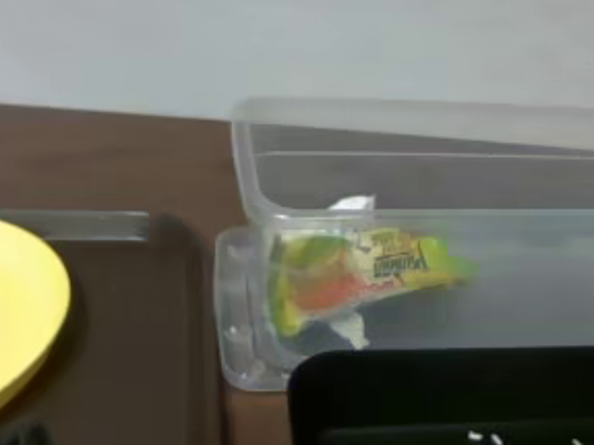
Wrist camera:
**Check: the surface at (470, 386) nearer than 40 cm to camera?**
Yes

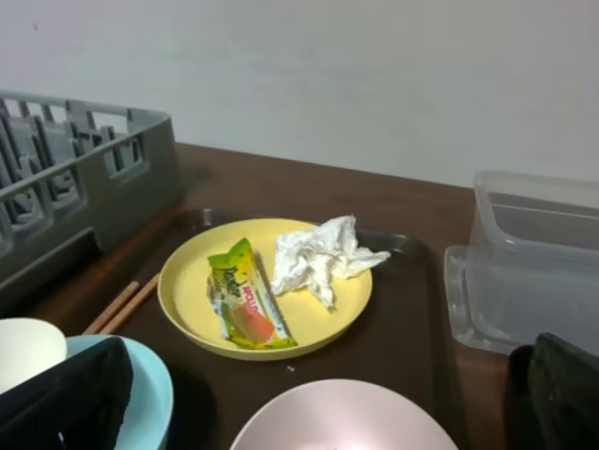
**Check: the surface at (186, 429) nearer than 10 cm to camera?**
No

